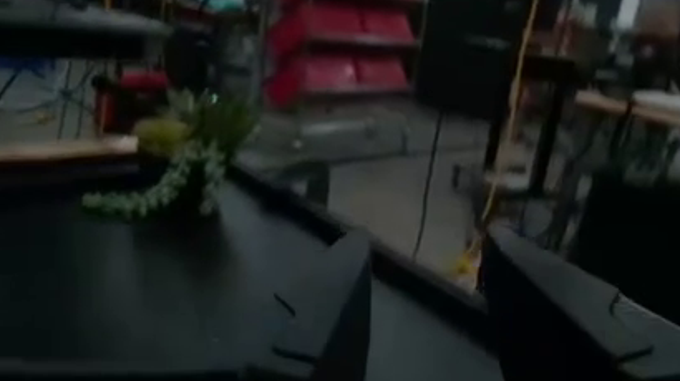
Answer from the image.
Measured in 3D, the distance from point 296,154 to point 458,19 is 1.418 meters.
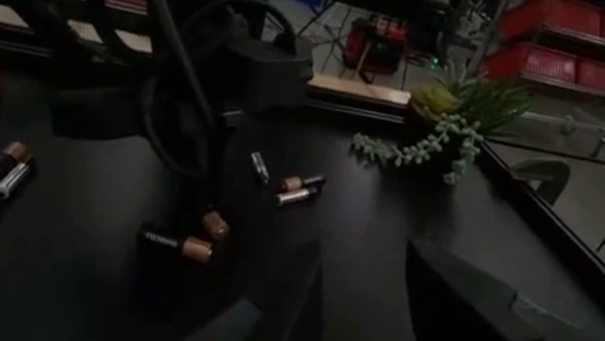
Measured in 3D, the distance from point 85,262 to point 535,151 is 3.339 meters.
